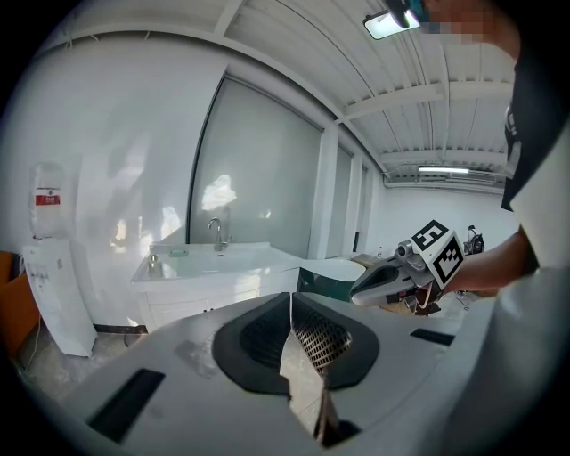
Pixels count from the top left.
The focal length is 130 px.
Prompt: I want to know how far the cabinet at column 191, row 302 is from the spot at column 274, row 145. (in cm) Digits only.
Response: 158.7

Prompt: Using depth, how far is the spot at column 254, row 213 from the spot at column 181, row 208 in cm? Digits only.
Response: 67.9

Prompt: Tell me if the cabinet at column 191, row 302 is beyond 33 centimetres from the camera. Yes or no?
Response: Yes.

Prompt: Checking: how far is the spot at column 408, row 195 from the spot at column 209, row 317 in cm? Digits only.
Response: 453.2

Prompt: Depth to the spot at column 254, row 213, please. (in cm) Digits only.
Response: 134.9

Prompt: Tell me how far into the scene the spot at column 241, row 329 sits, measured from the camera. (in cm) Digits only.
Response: 5.5

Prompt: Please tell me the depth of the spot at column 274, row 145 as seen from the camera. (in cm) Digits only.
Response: 137.6

